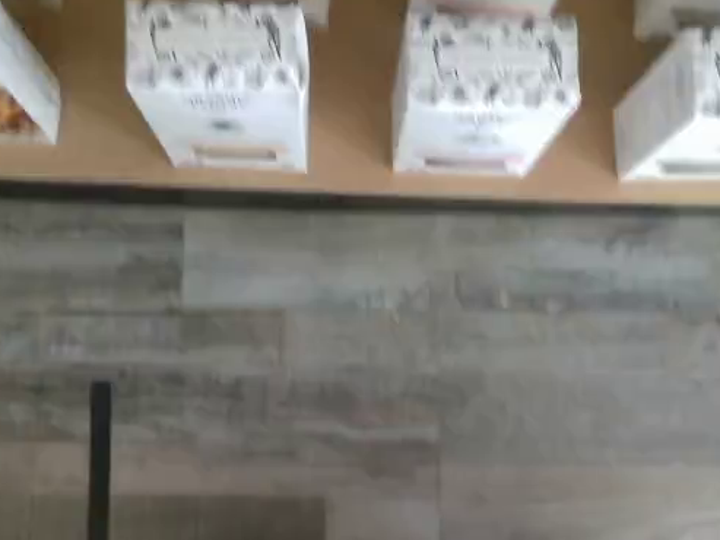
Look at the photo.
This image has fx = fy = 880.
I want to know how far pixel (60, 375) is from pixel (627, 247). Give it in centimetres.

approx 55.4cm

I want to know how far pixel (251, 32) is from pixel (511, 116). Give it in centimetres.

approx 19.2cm

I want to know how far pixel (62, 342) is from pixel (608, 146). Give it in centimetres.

approx 53.5cm

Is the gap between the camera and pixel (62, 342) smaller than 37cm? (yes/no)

No.

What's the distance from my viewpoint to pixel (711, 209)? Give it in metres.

Somewhere near 0.870m.

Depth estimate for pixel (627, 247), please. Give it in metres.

Close to 0.860m.

